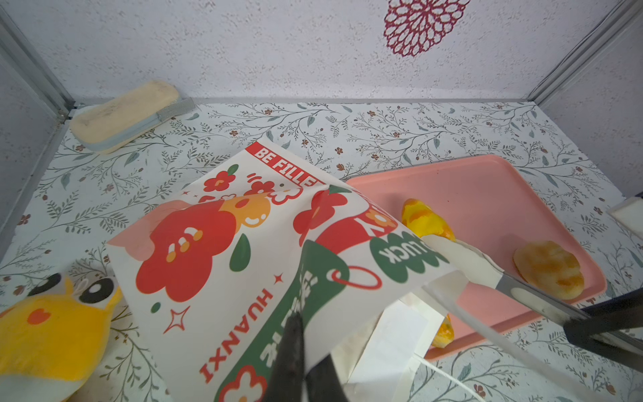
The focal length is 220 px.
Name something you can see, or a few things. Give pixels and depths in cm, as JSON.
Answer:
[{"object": "round bun", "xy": [546, 271], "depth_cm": 32.6}, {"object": "plush toy", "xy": [45, 331], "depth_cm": 20.1}]

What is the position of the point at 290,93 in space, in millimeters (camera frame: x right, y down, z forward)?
(-28, -237, 541)

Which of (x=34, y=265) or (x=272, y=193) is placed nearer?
(x=272, y=193)

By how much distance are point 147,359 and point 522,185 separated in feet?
2.231

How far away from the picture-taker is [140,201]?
357 millimetres

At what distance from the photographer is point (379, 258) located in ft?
0.294

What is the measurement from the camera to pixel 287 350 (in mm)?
74

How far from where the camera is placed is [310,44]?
0.467m

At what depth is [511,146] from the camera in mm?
521

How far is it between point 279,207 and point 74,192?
1.275ft

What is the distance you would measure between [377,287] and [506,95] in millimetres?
863

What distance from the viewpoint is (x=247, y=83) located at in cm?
50.9

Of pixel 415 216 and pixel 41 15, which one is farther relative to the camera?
pixel 41 15

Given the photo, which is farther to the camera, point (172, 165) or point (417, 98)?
point (417, 98)

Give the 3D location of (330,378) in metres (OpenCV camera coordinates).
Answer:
(0.008, 0.046, 0.062)

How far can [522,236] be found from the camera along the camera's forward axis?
0.397 metres

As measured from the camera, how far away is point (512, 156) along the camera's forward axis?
1.659ft
